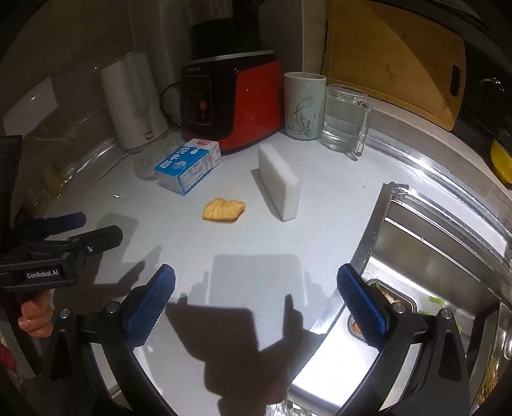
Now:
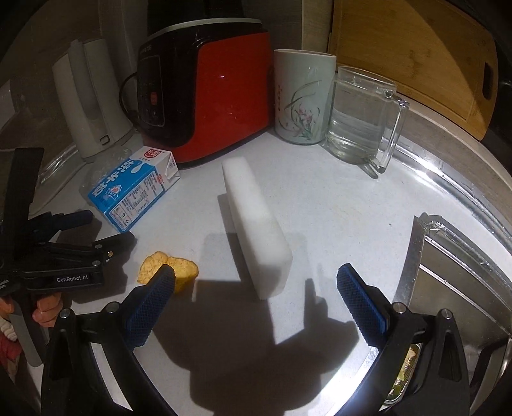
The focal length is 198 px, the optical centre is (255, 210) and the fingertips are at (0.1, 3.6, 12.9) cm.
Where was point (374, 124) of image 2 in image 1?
[352, 123]
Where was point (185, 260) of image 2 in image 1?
[236, 202]
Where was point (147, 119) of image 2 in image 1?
[194, 120]
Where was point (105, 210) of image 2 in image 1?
[176, 175]
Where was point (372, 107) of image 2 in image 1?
[351, 111]
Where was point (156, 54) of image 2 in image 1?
[205, 75]
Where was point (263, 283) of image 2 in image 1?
[285, 209]
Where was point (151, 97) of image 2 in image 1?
[201, 104]
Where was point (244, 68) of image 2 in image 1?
[264, 87]
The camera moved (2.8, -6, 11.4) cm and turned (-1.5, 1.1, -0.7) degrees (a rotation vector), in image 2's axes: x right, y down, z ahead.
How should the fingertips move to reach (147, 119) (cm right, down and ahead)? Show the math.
In image 1: (194, 120)
Lens distortion: too large to triangulate
Depth ≈ 22.7 cm
Right of the camera ≈ -15.3 cm
Down from the camera ≈ -12.9 cm
From the fingertips = (right, down, depth) − fingertips = (-15.3, -12.9, 22.7) − (0.1, 3.6, 12.9) = (-15.4, -16.5, 9.8) cm
Between the fingers? no
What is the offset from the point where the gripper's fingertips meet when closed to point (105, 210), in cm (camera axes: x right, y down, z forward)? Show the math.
In image 1: (176, 175)
Lens distortion: too large to triangulate
Depth ≈ 15.3 cm
Right of the camera ≈ -14.8 cm
Down from the camera ≈ 0.0 cm
From the fingertips = (right, down, depth) − fingertips = (-14.8, 0.0, 15.3) − (0.1, 3.6, 12.9) = (-14.9, -3.6, 2.4) cm
Between the fingers? no
